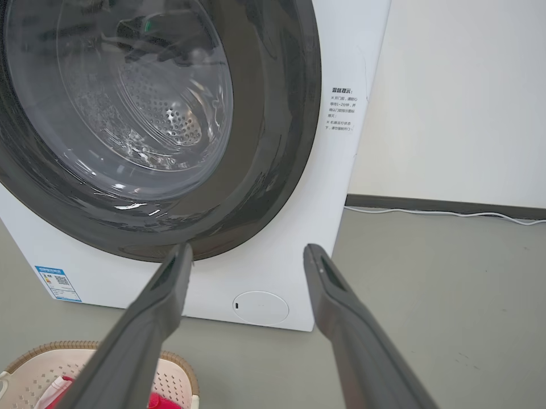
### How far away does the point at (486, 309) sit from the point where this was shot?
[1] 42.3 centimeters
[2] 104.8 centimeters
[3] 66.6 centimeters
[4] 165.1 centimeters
3

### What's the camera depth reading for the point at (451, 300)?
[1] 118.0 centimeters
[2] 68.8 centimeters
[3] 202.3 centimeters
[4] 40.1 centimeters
2

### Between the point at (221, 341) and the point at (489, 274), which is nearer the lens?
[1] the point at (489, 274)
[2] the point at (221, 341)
2

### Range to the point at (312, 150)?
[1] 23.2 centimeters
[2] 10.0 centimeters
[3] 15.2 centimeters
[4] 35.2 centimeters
4

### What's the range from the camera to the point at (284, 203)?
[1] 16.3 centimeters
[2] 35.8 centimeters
2

